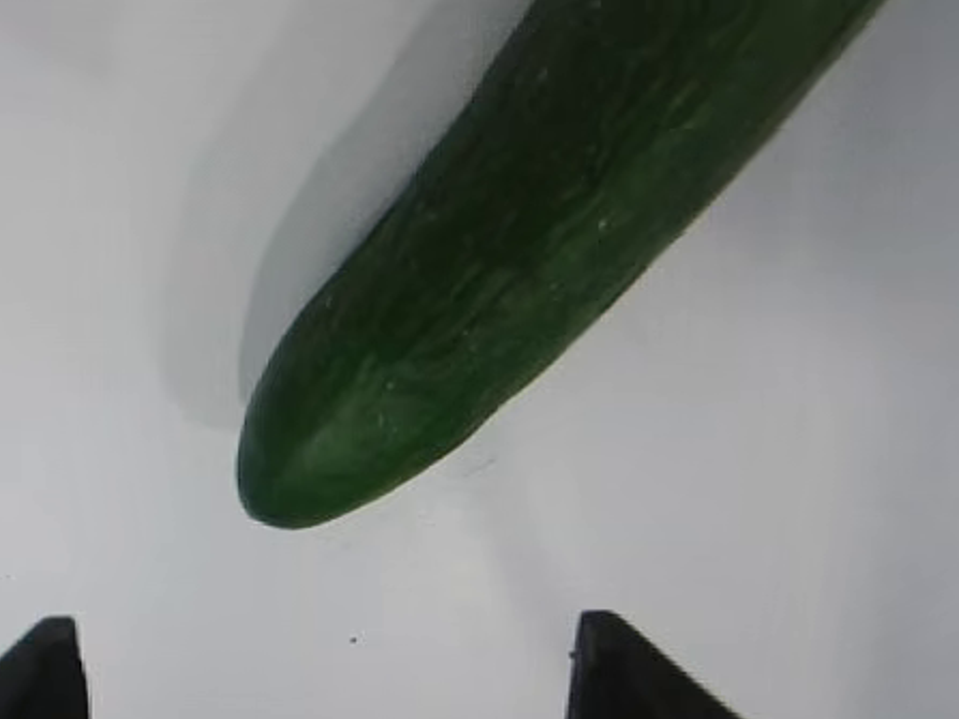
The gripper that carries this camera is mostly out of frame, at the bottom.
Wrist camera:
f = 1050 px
Sideways adjustment for the cucumber located at (x=541, y=230)?
From here, 33 mm right.
How far away along the pointing direction is the cucumber located at (x=541, y=230) from the gripper fingertips?
Roughly 54 mm ahead of the tips.
